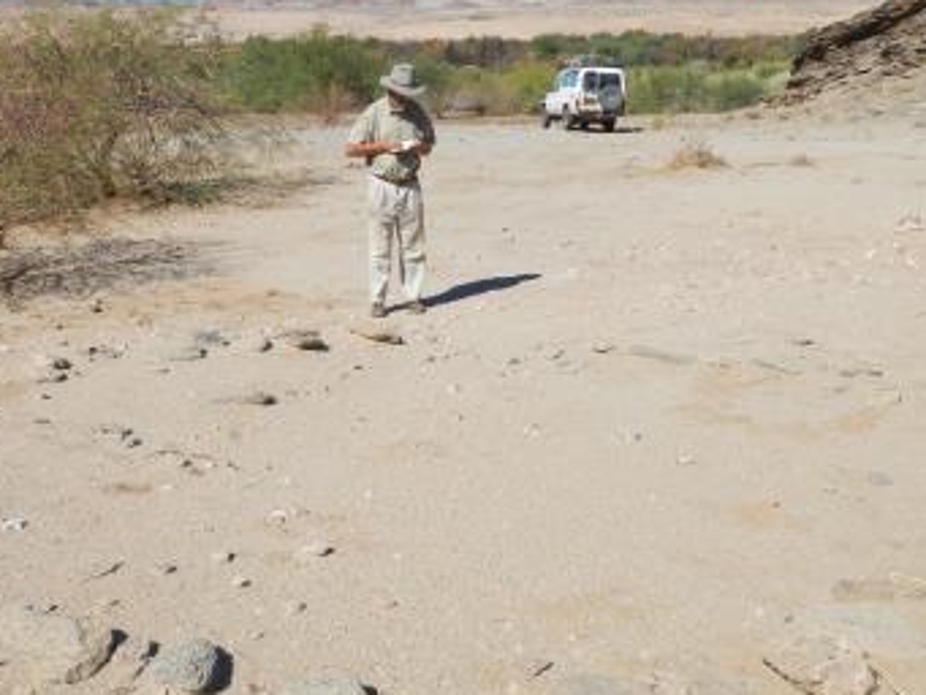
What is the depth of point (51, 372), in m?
5.850
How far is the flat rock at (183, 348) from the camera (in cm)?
617.6
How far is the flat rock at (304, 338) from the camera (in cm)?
620.7
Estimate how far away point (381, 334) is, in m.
6.375
